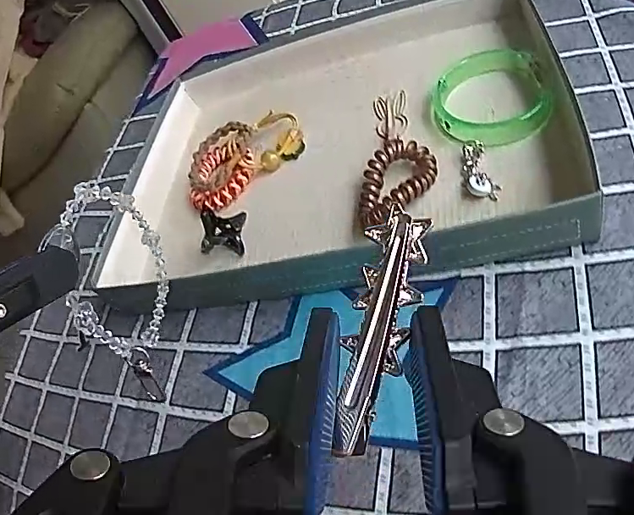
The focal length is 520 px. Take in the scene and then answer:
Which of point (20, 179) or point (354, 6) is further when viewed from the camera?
point (20, 179)

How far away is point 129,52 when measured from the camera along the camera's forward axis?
44.65 inches

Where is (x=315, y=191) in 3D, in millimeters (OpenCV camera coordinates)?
(-1, -39, 313)

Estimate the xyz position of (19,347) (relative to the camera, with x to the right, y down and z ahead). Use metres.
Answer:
(-0.240, 0.078, 0.368)

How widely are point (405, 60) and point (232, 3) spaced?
33.55 inches

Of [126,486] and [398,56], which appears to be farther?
[398,56]

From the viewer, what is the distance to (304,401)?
0.282 ft

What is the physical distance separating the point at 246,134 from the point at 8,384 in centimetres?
27.3

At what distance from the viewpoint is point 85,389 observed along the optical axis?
1.035 feet

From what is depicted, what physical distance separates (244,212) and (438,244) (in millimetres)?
134

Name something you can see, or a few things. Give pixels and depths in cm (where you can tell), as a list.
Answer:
- silver star hair clip (385, 294): 13.4 cm
- bracelet (131, 260)

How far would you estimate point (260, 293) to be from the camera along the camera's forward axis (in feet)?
0.923

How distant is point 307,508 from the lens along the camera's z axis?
0.221ft

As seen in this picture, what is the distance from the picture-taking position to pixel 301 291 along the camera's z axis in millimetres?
274

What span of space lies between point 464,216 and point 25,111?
1.021 metres

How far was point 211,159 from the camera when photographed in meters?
0.361

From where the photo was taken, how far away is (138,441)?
27.1cm

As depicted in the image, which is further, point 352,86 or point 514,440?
point 352,86
